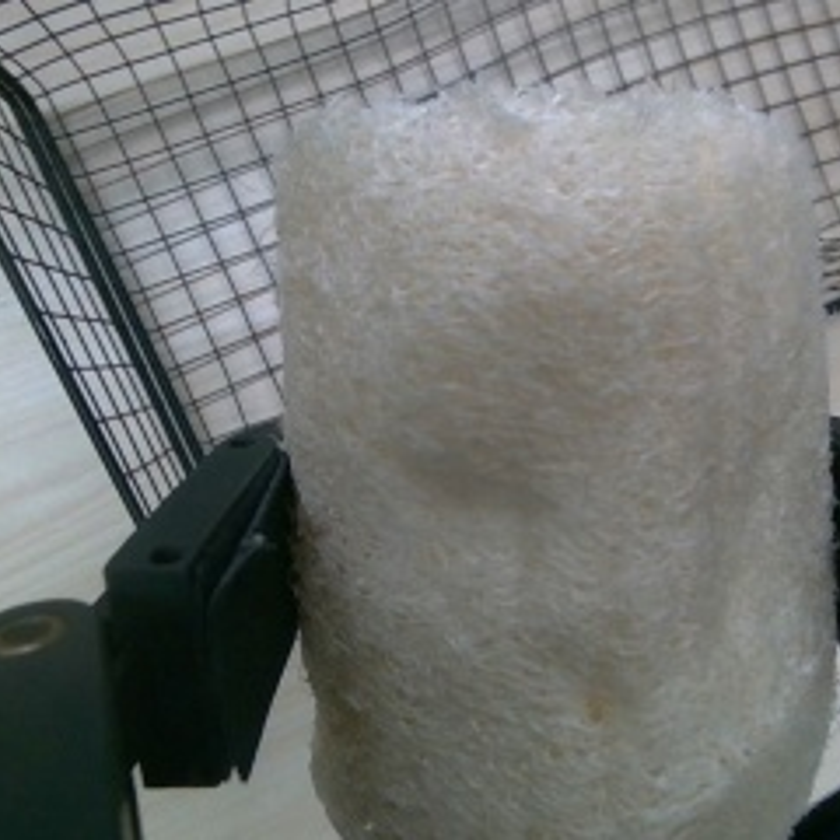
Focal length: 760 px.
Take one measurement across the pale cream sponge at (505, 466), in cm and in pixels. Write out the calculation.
Actual size: about 5.7 cm
Edge pixels: (297, 473), (828, 456)
Size in the image = sqrt((828 - 297)^2 + (473 - 456)^2) = 531 px
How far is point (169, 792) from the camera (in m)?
0.253
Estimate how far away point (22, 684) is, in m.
0.058
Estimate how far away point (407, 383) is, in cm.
7.0
